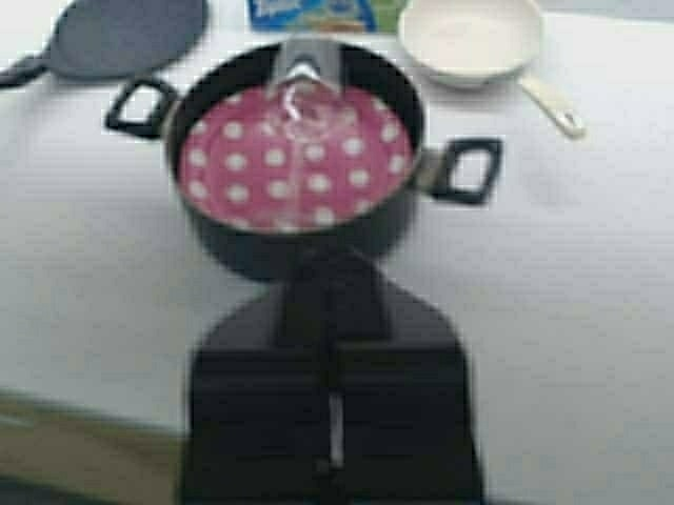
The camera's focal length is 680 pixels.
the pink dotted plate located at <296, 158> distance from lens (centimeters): 61.9
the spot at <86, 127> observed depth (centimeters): 75.2
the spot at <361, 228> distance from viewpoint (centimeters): 55.7
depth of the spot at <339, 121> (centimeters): 65.0
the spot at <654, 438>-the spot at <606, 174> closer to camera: spot at <654, 438>
